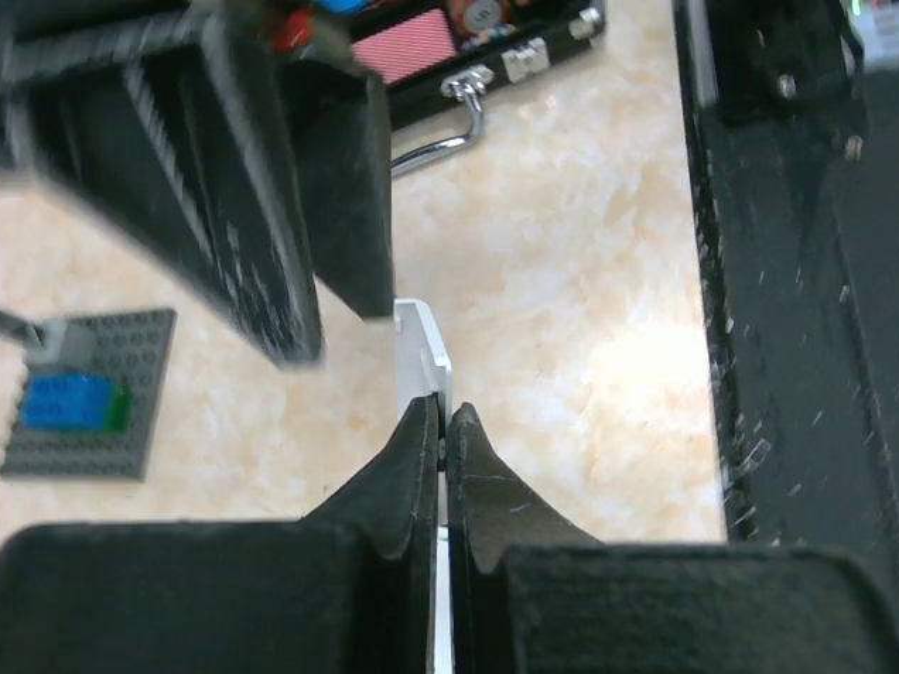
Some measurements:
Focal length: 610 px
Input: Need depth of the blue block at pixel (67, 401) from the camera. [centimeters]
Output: It's about 40.0 cm away.
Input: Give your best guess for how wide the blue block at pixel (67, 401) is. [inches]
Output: Close to 1.4 in.
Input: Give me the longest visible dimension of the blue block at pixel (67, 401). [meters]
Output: Looks like 0.060 m.
